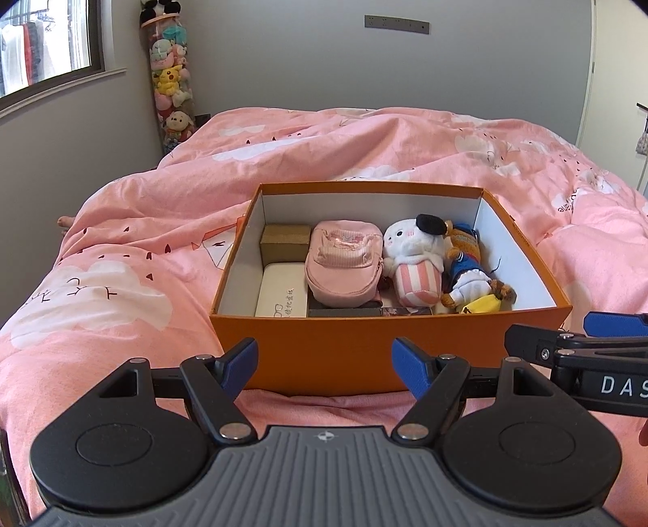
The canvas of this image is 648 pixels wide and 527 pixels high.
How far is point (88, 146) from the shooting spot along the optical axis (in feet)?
3.538

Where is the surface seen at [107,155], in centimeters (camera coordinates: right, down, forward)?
(-118.3, -63.4, 123.8)

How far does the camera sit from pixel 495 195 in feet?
1.573

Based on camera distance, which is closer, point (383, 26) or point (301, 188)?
point (301, 188)

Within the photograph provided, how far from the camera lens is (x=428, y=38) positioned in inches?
57.64

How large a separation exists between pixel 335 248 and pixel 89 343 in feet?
0.885

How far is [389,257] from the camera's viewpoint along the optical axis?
1.156 feet

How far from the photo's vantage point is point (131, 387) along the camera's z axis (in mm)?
78

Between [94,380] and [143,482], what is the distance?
0.179m

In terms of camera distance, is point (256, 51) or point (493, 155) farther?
point (256, 51)

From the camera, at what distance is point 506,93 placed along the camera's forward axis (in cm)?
162.8

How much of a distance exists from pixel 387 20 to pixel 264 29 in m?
0.796

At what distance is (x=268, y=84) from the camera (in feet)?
5.619

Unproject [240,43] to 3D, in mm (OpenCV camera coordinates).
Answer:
(-557, -1497, 1507)

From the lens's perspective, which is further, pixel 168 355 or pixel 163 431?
pixel 168 355

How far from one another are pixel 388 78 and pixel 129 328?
2.047 meters

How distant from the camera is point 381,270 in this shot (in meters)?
0.334
